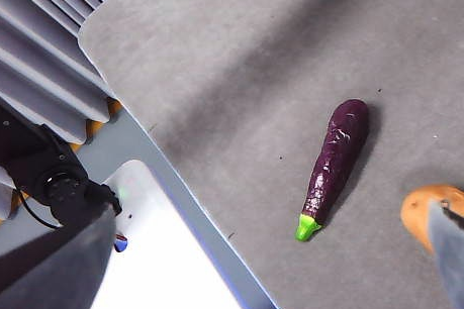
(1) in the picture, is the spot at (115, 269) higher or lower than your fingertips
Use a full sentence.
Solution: In the picture, the spot at (115, 269) appears lower than the fingertips.
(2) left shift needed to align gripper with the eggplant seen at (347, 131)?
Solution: No
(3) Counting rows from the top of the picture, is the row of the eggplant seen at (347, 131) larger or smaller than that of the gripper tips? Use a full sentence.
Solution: The row number is smaller for the eggplant seen at (347, 131).
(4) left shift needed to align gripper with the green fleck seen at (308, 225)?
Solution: No
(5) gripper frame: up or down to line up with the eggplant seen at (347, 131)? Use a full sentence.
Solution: For pointing at the eggplant seen at (347, 131), the required vertical shift in gripper coordinates is down.
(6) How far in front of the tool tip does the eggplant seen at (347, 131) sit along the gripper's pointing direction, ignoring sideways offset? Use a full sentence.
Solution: Along where the gripper points, the separation between its tips and the eggplant seen at (347, 131) is 34.4 centimeters.
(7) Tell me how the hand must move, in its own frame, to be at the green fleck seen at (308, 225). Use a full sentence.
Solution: Using the gripper's own axes, the move from the fingertips to the green fleck seen at (308, 225) is 3.3 centimeters right, 19.9 centimeters down and 29.6 centimeters forward.
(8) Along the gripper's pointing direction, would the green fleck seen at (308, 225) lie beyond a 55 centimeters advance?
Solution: No
